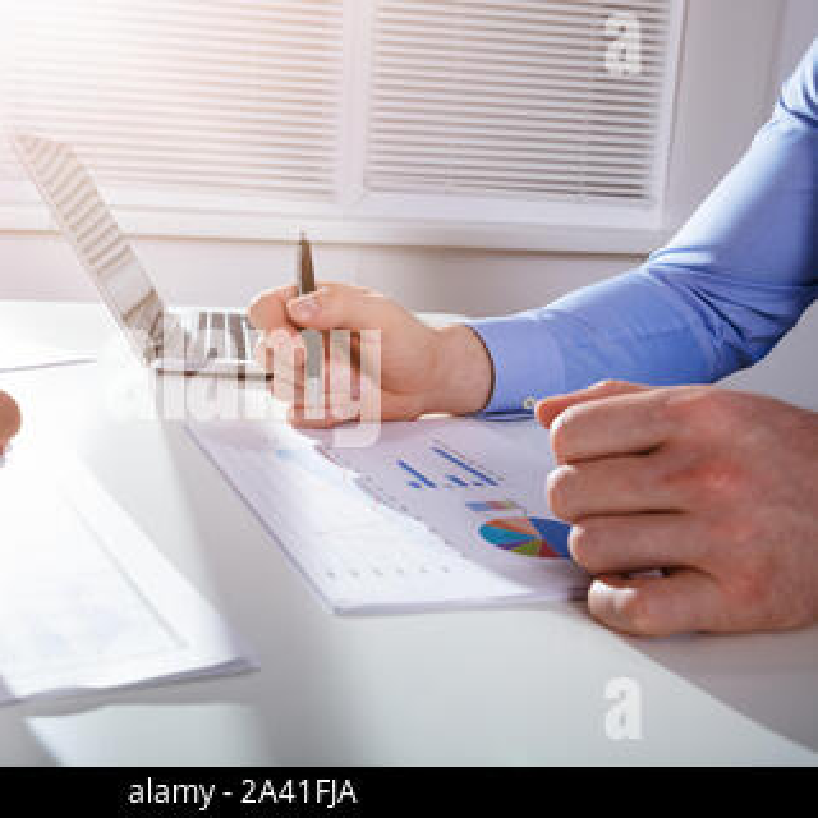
Does the camera see the document with charts @ (402,512) from a shorter distance than the laptop @ (131,277)?

yes

For the spot at (584,331) and the spot at (630,530), whose distance to the camera is larger?

spot at (584,331)

how far is it the laptop @ (131,277) to the document with charts @ (402,512)
Answer in centimetres. A rough figure will do. Just the number.

41

The spot at (379,676) is how far from the camera, in centimetres? A rough figure will do. Just the number.

54

Checking: how far is the spot at (714,448) from my camera right now, in centimetres? A rough figure will do. Just the number.

61

